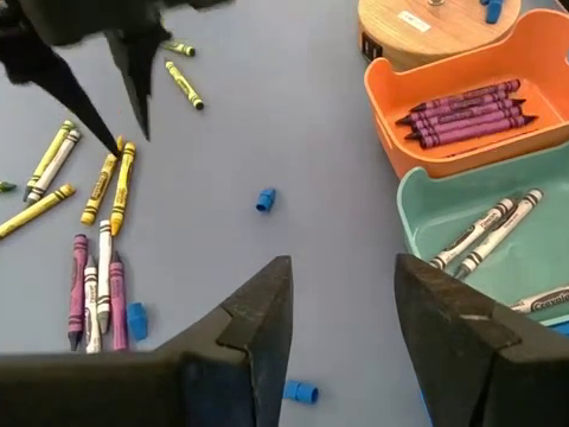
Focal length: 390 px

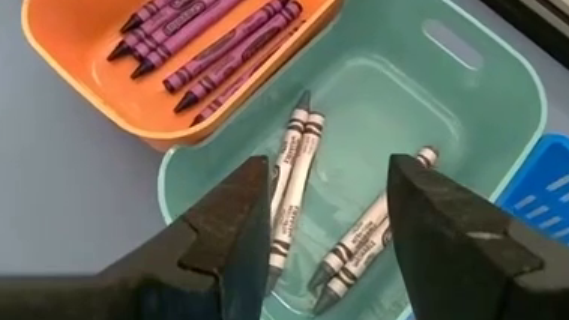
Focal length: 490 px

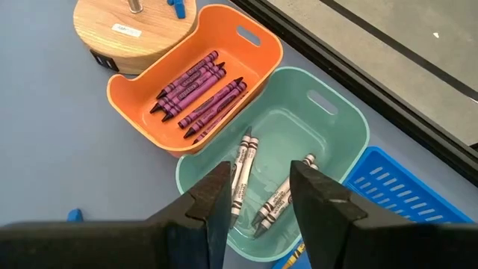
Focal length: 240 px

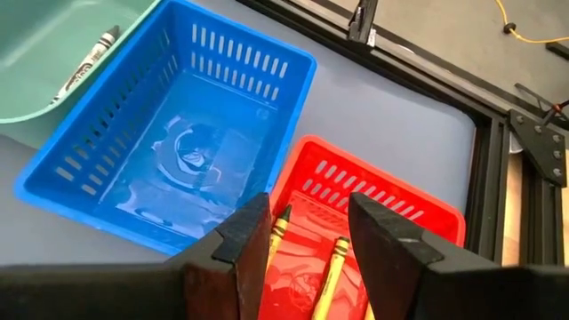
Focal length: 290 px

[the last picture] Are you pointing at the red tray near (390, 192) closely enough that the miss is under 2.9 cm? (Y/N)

N

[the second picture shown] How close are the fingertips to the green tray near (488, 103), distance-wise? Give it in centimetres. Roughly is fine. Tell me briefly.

Looks like 16 cm.

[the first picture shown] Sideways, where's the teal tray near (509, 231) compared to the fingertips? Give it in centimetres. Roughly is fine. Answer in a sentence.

I'd say 13 cm to the right.

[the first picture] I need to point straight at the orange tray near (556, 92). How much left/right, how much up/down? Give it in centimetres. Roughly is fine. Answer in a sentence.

18 cm to the right and 4 cm up should do it.

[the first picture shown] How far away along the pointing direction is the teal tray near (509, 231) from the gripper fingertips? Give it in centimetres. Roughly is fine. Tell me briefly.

14 cm from the fingertips.

